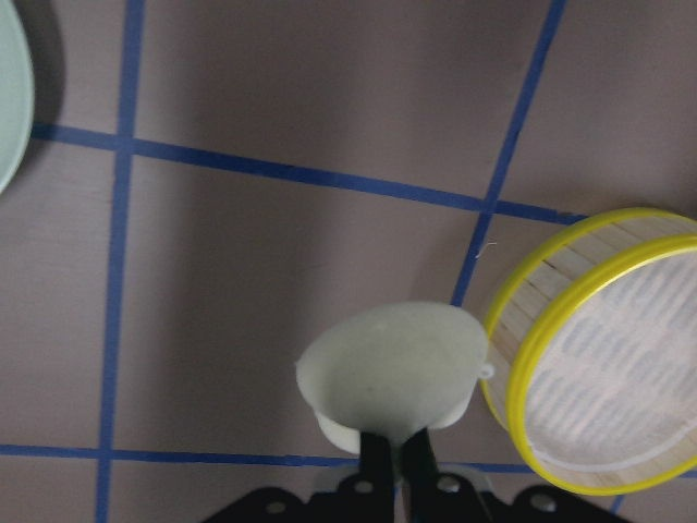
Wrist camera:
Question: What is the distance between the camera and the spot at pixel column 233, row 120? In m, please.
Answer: around 0.304 m

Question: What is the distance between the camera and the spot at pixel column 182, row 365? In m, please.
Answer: around 0.365 m

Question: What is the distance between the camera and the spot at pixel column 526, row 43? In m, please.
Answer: around 0.314 m

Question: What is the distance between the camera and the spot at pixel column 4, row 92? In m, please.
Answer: around 0.268 m

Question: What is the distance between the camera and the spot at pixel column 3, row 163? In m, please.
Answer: around 0.272 m

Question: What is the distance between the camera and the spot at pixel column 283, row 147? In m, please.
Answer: around 0.315 m

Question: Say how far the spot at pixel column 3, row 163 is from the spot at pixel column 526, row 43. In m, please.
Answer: around 0.312 m

